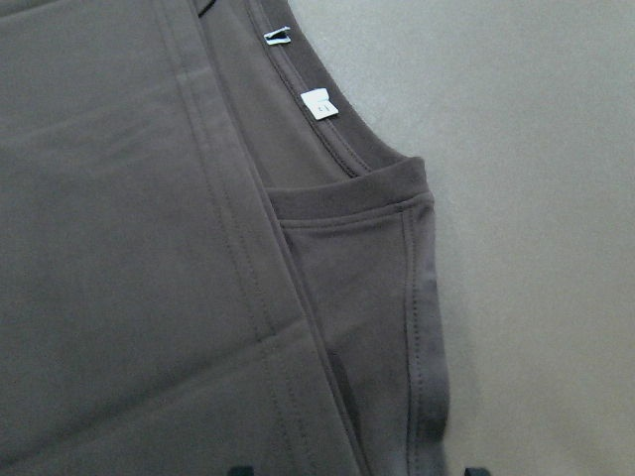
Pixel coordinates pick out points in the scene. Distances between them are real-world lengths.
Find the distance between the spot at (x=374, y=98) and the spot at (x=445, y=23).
66 millimeters
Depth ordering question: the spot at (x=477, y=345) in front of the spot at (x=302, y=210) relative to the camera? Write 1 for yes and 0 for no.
1
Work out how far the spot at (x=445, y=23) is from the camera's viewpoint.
251 millimeters
